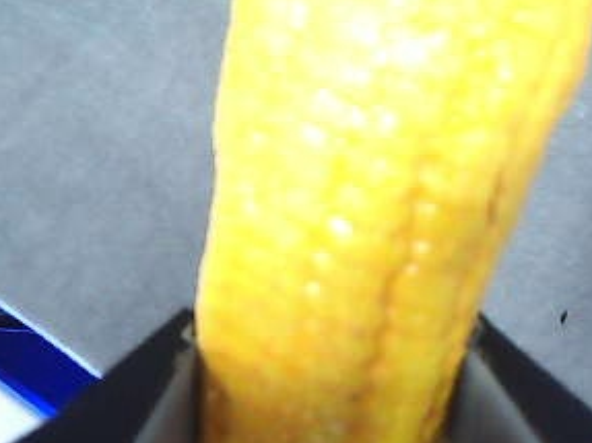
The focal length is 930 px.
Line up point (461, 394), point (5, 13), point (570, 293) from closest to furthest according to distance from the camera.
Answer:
point (461, 394) → point (570, 293) → point (5, 13)

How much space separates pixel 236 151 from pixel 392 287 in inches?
0.88

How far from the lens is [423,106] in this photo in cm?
9.0

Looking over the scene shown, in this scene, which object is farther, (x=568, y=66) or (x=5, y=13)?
(x=5, y=13)

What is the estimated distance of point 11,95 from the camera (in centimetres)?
43.1

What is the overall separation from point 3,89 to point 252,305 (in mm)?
359

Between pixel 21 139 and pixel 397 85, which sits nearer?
pixel 397 85

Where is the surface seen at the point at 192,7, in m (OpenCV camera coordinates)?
(-0.049, -0.102, 0.437)

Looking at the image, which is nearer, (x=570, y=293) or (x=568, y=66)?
(x=568, y=66)

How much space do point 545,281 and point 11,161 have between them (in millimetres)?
244

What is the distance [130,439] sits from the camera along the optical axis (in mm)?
94

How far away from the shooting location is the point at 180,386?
0.357 ft

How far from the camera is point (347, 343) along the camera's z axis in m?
0.102

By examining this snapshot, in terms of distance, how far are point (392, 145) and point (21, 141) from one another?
362 mm

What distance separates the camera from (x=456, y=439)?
12.0 cm

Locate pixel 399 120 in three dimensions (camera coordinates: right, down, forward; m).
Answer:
(0.010, -0.010, 0.091)

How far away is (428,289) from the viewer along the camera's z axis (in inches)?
3.94

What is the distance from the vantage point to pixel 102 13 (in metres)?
0.438

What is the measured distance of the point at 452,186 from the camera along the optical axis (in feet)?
0.309

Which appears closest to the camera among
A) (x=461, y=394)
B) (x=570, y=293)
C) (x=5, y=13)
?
(x=461, y=394)

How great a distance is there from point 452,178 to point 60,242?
34.5cm

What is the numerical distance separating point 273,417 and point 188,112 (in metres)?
0.331

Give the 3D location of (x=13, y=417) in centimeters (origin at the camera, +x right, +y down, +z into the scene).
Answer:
(-11.9, 8.2, 40.7)
